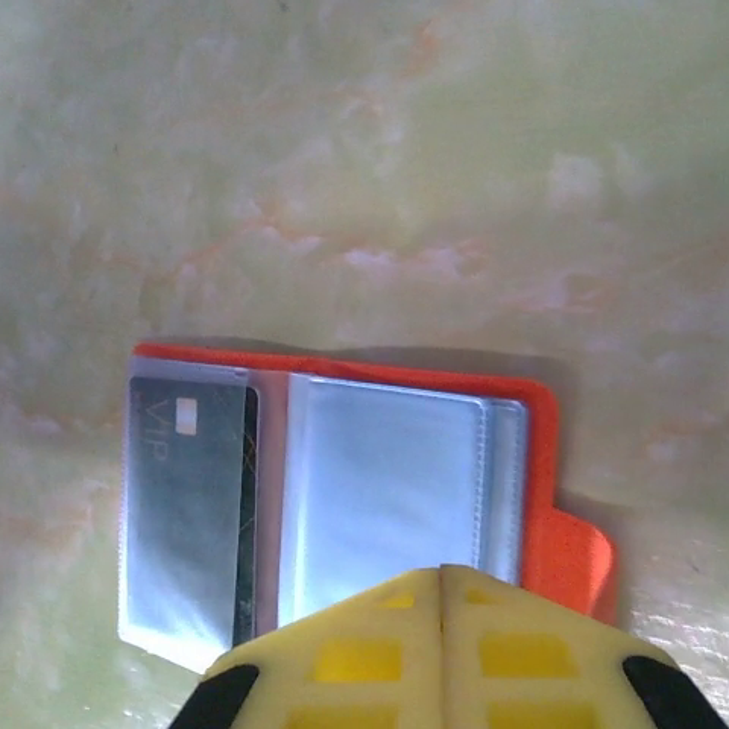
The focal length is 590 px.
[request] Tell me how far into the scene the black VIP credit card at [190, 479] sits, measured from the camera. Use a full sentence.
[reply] The depth of the black VIP credit card at [190, 479] is 18.4 cm.
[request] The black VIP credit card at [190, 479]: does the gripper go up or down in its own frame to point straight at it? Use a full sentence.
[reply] For pointing at the black VIP credit card at [190, 479], the required vertical shift in the tool frame is down.
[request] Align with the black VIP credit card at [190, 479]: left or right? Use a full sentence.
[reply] Aligning the TCP with the black VIP credit card at [190, 479] requires a shift to the left.
